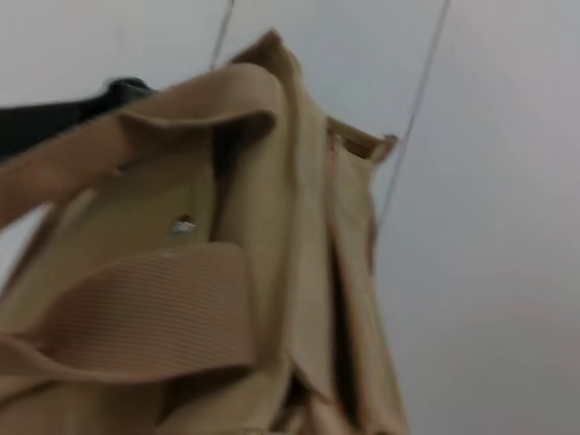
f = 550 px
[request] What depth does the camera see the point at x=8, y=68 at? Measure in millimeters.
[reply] About 687 mm.
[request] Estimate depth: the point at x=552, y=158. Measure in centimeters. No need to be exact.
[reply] Maybe 61 cm.
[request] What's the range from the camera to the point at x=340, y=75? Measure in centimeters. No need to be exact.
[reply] The point at x=340, y=75 sits about 73 cm away.
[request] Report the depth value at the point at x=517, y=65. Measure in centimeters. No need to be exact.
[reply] Close to 64 cm.
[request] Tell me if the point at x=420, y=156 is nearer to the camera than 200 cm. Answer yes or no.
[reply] yes
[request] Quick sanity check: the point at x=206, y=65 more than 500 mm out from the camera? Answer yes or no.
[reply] yes
